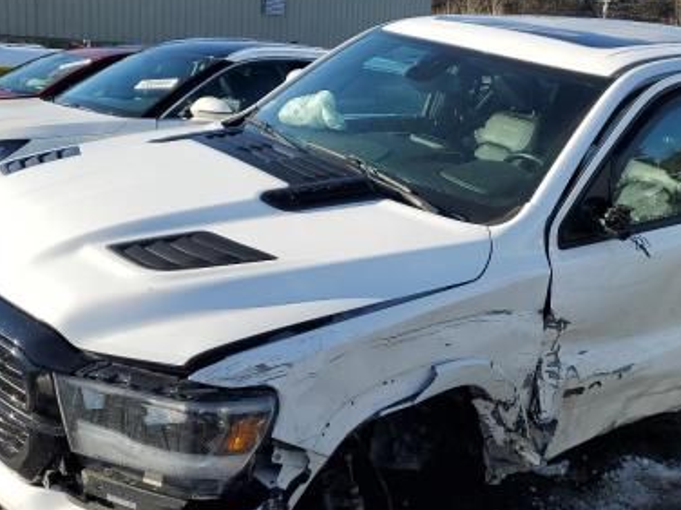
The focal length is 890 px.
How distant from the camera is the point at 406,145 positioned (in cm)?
336

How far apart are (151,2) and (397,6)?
964 centimetres

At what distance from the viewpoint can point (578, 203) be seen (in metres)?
2.93

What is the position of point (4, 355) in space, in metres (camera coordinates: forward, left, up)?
(2.38, 0.85, -0.25)

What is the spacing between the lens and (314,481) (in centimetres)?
260

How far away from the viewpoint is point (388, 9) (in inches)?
1233

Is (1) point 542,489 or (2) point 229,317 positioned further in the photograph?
(1) point 542,489

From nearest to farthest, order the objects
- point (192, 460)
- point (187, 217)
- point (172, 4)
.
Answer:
point (192, 460) → point (187, 217) → point (172, 4)

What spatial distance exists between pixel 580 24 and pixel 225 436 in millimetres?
2852

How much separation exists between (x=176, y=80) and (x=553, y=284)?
14.9 feet

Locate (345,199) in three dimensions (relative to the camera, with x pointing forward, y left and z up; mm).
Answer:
(2954, -17, 183)

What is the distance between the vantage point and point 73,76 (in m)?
7.48

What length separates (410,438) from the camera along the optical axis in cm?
291

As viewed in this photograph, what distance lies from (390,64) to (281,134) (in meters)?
0.60

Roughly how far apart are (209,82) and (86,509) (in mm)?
4745

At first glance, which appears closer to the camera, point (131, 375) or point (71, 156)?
point (131, 375)

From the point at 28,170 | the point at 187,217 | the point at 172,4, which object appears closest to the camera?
the point at 187,217

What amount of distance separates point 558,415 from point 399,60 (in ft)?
5.68

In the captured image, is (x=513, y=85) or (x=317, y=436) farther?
(x=513, y=85)

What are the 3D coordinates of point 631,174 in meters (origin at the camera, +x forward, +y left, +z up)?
(3.15, -1.06, 0.29)

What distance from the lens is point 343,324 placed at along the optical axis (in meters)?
2.34

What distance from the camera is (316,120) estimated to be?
3762 millimetres

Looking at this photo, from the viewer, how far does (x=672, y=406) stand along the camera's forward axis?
3.62m
